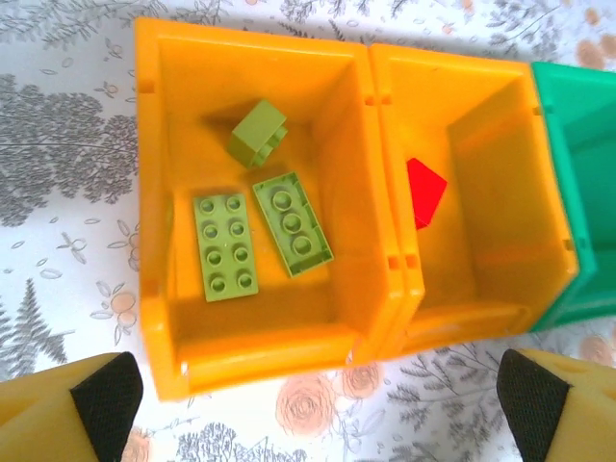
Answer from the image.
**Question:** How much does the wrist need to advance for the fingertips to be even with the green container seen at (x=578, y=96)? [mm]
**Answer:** 239mm

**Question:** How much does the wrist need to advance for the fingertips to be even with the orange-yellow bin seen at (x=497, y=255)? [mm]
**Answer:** 170mm

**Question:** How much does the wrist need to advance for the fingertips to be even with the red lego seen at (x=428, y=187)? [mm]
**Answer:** 177mm

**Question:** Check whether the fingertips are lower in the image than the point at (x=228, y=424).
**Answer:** no

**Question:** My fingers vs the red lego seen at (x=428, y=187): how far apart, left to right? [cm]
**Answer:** 7.9cm right

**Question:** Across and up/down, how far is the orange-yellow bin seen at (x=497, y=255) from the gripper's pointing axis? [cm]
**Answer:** 13.4cm right, then 6.4cm down

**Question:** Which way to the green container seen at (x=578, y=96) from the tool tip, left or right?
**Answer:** right

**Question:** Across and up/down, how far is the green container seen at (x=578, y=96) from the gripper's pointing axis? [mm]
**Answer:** 207mm right, then 40mm up

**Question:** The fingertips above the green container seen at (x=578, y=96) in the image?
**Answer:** no

